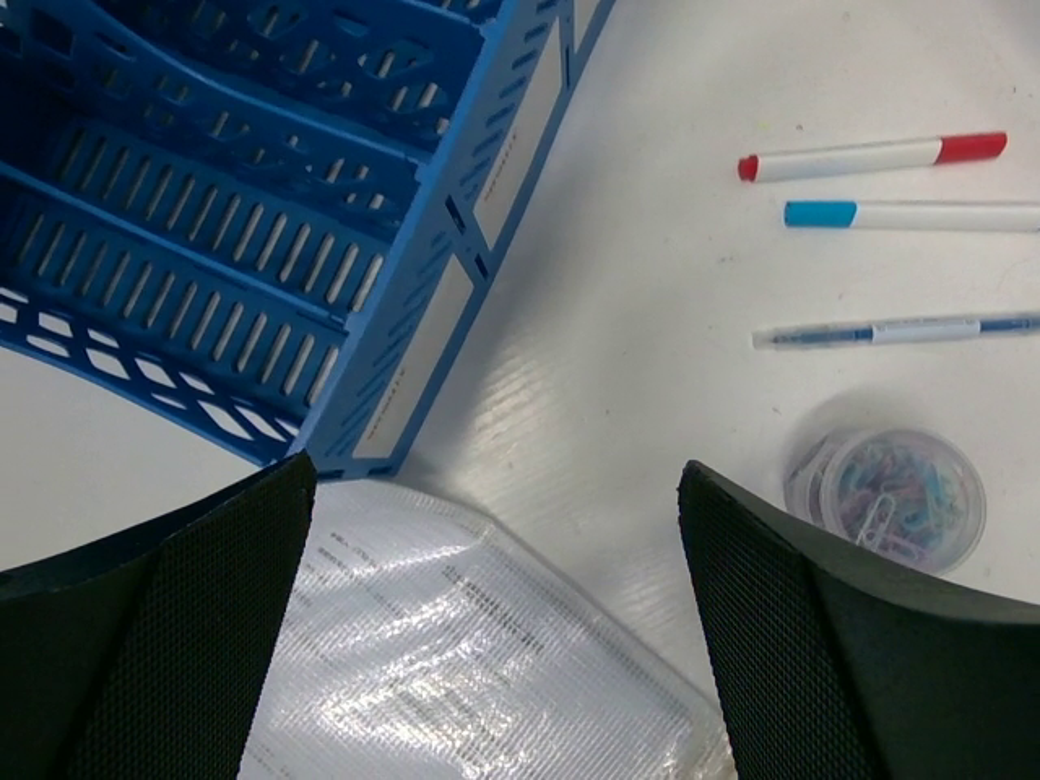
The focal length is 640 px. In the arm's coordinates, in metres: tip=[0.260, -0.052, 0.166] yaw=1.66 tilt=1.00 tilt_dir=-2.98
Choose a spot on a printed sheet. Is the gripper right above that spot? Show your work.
Printed sheet: at (455, 650)
Spot straight below the gripper: (541, 468)
Error right in the image ≈ -0.040 m
Error up in the image ≈ -0.087 m
Image right, in the arm's axes = (cos(yaw), sin(yaw)) = (cos(1.66), sin(1.66)) = (-0.089, 0.996)
Image up, in the arm's axes = (-sin(yaw), cos(yaw)) = (-0.996, -0.089)
Move = error right × image right + error up × image up = -0.040 × (-0.089, 0.996) + (-0.087) × (-0.996, -0.089) = (0.090, -0.032) m
Goal = tip + move = (0.260, -0.052) + (0.090, -0.032) = (0.350, -0.084) m
Distance to move = √(0.090² + (-0.032)²) = 0.096 m
Lined up (within 0.02 m)? 0.096 ≥ 0.02, so no
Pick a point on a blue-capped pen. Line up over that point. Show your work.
Blue-capped pen: at (912, 215)
Spot straight below the gripper: (541, 468)
Error right in the image ≈ 0.177 m
Error up in the image ≈ 0.123 m
Image right, in the arm's axes = (cos(yaw), sin(yaw)) = (cos(1.66), sin(1.66)) = (-0.089, 0.996)
Image up, in the arm's axes = (-sin(yaw), cos(yaw)) = (-0.996, -0.089)
Move = error right × image right + error up × image up = 0.177 × (-0.089, 0.996) + 0.123 × (-0.996, -0.089) = (-0.138, 0.165) m
Goal = tip + move = (0.260, -0.052) + (-0.138, 0.165) = (0.122, 0.113) m
Distance to move = √((-0.138)² + 0.165²) = 0.215 m
Lined up before moving (within 0.02 m)? 0.215 ≥ 0.02, so no
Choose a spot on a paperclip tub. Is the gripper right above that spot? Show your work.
Paperclip tub: at (901, 496)
Spot straight below the gripper: (541, 468)
Error right in the image ≈ 0.146 m
Error up in the image ≈ -0.009 m
Image right, in the arm's axes = (cos(yaw), sin(yaw)) = (cos(1.66), sin(1.66)) = (-0.089, 0.996)
Image up, in the arm's axes = (-sin(yaw), cos(yaw)) = (-0.996, -0.089)
Move = error right × image right + error up × image up = 0.146 × (-0.089, 0.996) + (-0.009) × (-0.996, -0.089) = (-0.004, 0.146) m
Goal = tip + move = (0.260, -0.052) + (-0.004, 0.146) = (0.256, 0.094) m
Distance to move = √((-0.004)² + 0.146²) = 0.146 m
Lined up (within 0.02 m)? 0.146 ≥ 0.02, so no
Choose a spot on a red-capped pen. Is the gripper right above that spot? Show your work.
Red-capped pen: at (871, 156)
Spot straight below the gripper: (541, 468)
Error right in the image ≈ 0.159 m
Error up in the image ≈ 0.151 m
Image right, in the arm's axes = (cos(yaw), sin(yaw)) = (cos(1.66), sin(1.66)) = (-0.089, 0.996)
Image up, in the arm's axes = (-sin(yaw), cos(yaw)) = (-0.996, -0.089)
Move = error right × image right + error up × image up = 0.159 × (-0.089, 0.996) + 0.151 × (-0.996, -0.089) = (-0.165, 0.145) m
Goal = tip + move = (0.260, -0.052) + (-0.165, 0.145) = (0.095, 0.093) m
Distance to move = √((-0.165)² + 0.145²) = 0.220 m
Lined up (within 0.02 m)? 0.220 ≥ 0.02, so no
